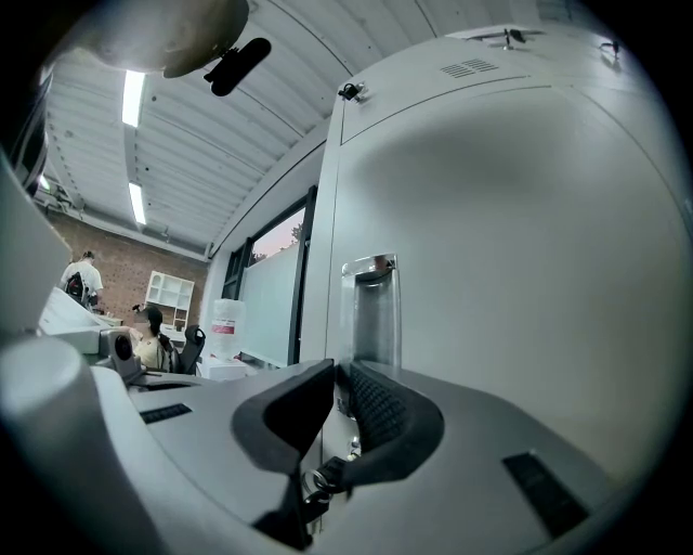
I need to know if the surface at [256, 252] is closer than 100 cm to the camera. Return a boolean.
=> false
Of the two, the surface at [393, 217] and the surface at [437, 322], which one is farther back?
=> Of the surface at [393, 217] and the surface at [437, 322], the more remote from the camera is the surface at [393, 217].
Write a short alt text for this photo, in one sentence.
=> A gripper's jaws in front of a large pale cabinet with a recessed metal handle, with people in a room behind.
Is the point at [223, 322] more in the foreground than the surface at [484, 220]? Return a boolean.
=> false
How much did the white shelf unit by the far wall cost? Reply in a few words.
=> Can't tell from the photo.
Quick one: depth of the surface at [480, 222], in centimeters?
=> Measured from the camera, the surface at [480, 222] is 8.1 cm away.
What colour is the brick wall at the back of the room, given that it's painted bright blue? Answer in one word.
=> Brown
